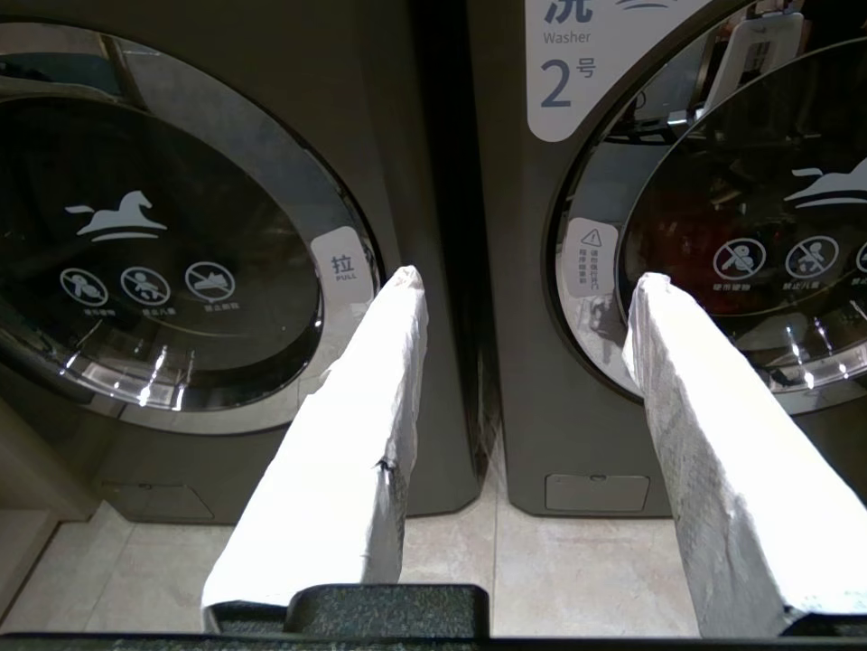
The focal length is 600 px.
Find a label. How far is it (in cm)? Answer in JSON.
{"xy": [593, 236], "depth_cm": 62.6}
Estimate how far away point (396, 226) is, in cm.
64.7
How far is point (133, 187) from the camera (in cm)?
61.4
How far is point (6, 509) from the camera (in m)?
1.114
